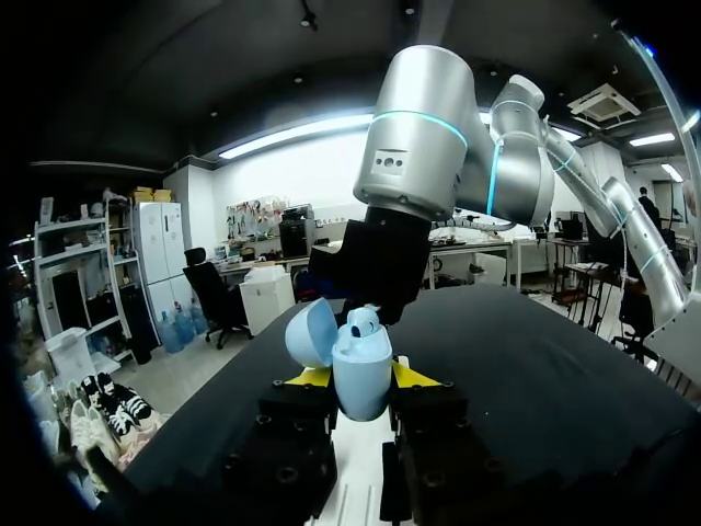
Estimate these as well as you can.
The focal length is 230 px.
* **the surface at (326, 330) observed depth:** 10.1 cm
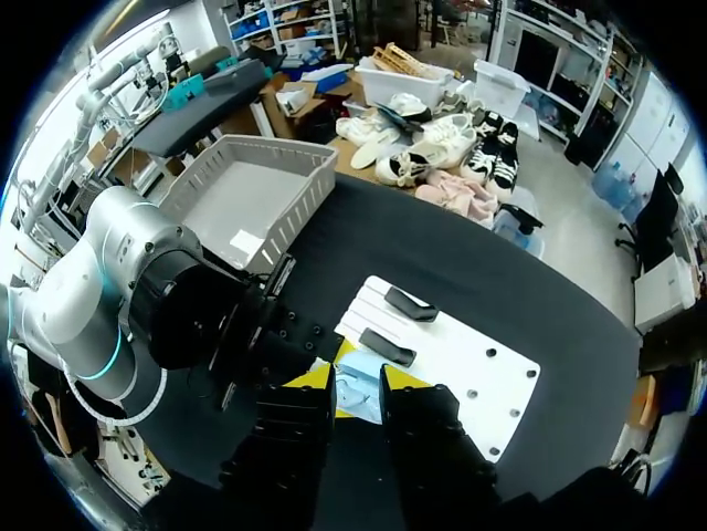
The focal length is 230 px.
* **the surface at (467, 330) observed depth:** 28.4 cm
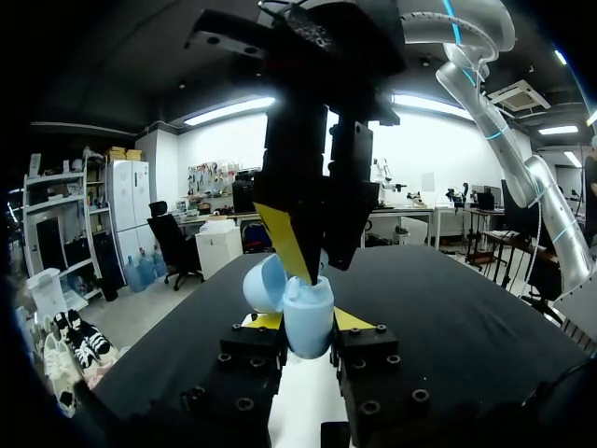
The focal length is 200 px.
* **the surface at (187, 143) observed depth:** 298.4 cm
